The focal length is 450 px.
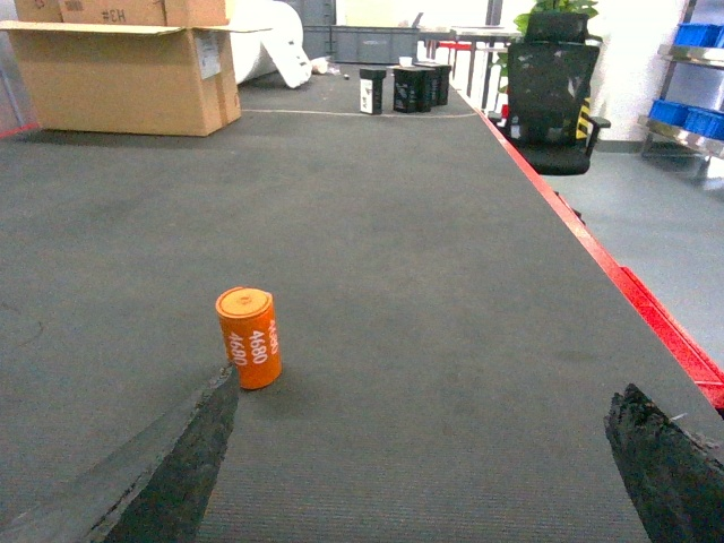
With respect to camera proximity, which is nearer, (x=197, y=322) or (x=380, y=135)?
(x=197, y=322)

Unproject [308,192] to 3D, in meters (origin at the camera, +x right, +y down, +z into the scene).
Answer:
(-0.114, -0.166, 0.840)

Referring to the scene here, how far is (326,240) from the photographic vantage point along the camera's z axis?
66.8 cm

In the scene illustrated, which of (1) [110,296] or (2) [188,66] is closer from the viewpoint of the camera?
(1) [110,296]

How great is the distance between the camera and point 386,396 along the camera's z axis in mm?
396

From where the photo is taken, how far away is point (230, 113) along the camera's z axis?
51.01 inches

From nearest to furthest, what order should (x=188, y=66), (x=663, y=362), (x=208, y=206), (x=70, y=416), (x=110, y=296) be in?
1. (x=70, y=416)
2. (x=663, y=362)
3. (x=110, y=296)
4. (x=208, y=206)
5. (x=188, y=66)

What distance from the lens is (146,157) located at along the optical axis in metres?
1.00

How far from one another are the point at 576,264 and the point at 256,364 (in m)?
0.46

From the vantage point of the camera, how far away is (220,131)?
121.4 centimetres

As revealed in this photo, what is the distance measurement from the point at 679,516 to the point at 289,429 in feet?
1.04

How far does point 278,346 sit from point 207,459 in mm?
324

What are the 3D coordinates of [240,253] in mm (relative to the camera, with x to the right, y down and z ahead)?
(-178, -39, 624)

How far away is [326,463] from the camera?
33.9 cm

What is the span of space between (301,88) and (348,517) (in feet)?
6.32

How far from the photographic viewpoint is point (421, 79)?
145.9 centimetres

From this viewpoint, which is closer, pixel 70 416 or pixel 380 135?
pixel 70 416

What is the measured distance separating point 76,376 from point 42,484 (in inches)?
4.48

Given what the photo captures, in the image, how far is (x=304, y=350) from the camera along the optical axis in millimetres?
446

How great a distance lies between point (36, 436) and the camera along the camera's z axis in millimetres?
354

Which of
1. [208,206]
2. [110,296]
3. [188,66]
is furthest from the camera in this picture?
[188,66]

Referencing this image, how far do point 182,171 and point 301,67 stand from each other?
1.23 meters

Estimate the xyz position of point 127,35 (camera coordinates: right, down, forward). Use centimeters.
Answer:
(-56.0, -57.2, 104.2)
